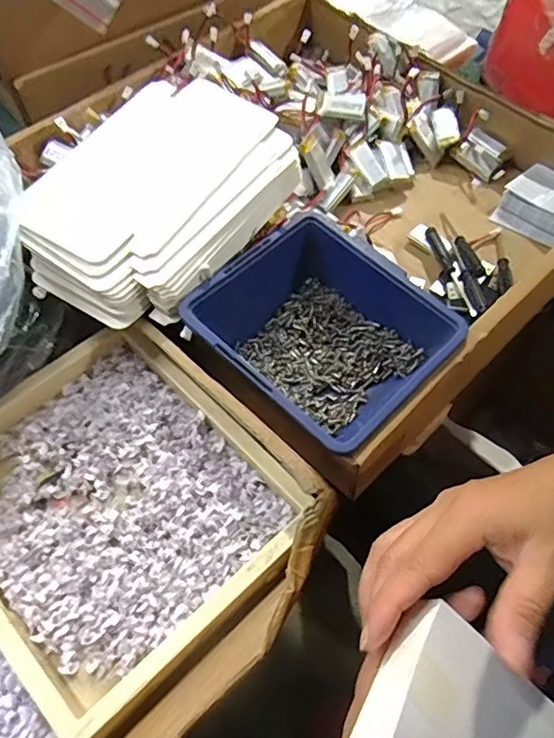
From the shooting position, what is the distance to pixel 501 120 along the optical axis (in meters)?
0.466

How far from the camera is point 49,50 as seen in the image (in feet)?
1.603

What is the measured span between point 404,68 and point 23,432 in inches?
17.18

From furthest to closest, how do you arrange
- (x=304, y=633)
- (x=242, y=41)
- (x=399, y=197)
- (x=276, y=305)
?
(x=304, y=633)
(x=242, y=41)
(x=399, y=197)
(x=276, y=305)

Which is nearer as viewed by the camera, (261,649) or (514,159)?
(261,649)

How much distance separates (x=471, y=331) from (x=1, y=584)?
0.306m

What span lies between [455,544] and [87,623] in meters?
0.196

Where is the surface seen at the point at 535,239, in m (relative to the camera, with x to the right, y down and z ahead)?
(0.213, -0.105, 0.437)

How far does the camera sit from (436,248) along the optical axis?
41.7 cm

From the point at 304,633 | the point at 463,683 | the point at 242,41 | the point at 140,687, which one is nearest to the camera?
the point at 463,683

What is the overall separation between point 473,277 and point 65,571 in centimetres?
33.3

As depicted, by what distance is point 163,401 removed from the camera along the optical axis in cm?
35.1

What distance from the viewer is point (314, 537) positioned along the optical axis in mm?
287

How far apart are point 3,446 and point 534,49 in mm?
530

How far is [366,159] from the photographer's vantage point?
46.3 cm

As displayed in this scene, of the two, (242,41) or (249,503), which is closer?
(249,503)

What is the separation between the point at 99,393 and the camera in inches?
14.17

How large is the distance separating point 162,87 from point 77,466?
26.3 centimetres

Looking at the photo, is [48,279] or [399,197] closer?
[48,279]

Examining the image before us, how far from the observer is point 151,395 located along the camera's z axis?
1.168ft

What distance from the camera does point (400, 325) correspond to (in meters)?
0.360

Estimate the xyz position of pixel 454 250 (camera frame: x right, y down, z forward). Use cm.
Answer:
(14.0, -9.2, 42.4)

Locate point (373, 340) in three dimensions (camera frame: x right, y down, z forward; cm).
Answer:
(6.7, -1.9, 37.1)
